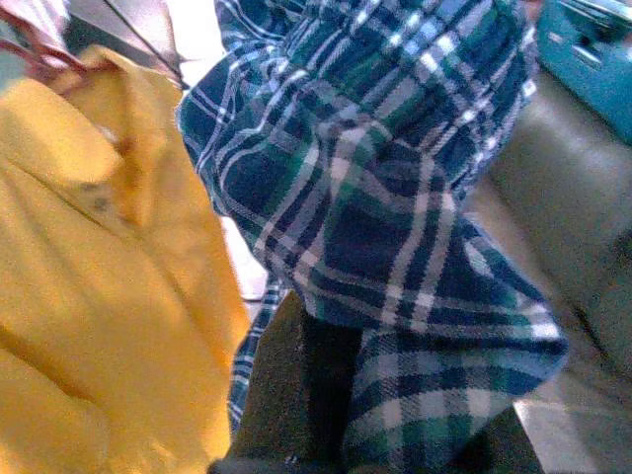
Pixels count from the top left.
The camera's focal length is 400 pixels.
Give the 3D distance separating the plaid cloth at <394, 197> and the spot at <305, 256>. That's roughly 1.7 cm.
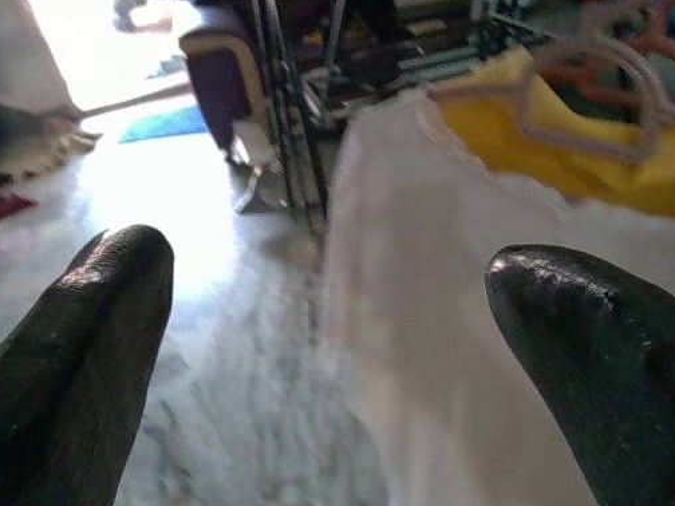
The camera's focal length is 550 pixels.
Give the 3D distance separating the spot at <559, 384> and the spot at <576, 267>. That's roughly 1.8 cm.
